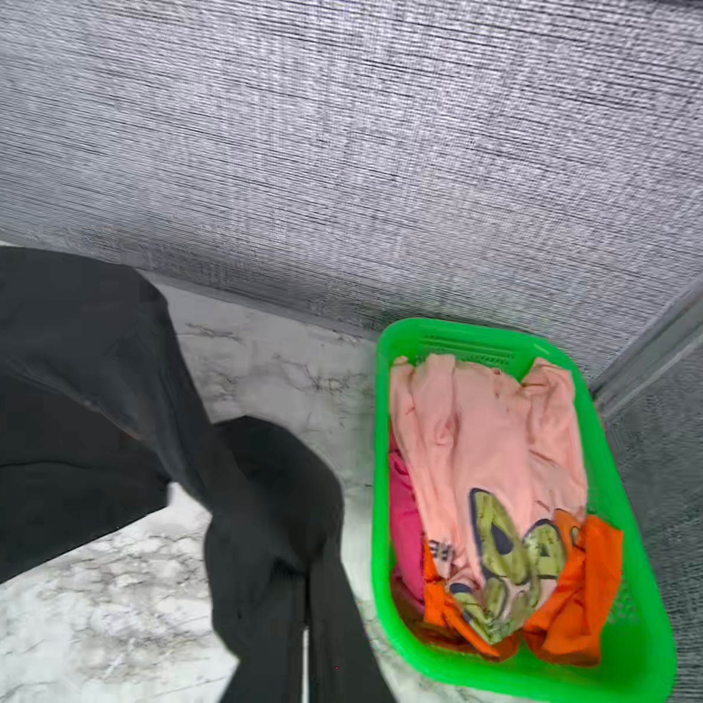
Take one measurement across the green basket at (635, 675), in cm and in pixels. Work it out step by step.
Physical size ~ 27.2 cm
Edges: (374, 508), (632, 513)
Size in pixels = sqrt((632 - 374)**2 + (513 - 508)**2) = 258 px
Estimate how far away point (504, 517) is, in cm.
39.0
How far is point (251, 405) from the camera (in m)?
0.564
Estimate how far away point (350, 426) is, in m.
0.558
